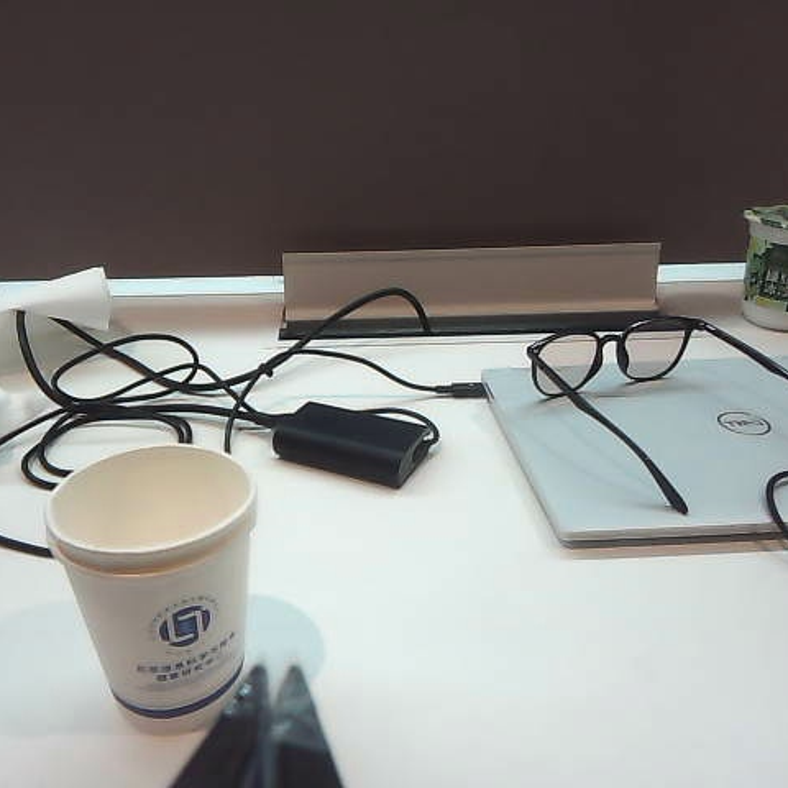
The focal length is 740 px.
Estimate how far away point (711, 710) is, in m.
0.298
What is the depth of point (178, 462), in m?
0.304
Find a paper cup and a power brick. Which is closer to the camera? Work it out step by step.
Paper cup: at (153, 575), depth ≈ 24.7 cm
Power brick: at (352, 444), depth ≈ 45.6 cm
Compare the depths: 24.7 < 45.6
Closer: paper cup
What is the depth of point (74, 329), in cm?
63.1
